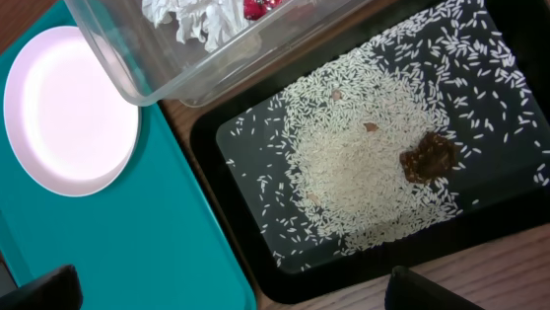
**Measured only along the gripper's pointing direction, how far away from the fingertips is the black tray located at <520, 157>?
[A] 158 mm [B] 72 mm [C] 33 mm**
A

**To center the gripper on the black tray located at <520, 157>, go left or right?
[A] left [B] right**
B

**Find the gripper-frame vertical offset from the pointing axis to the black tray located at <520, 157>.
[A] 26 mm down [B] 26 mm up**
A

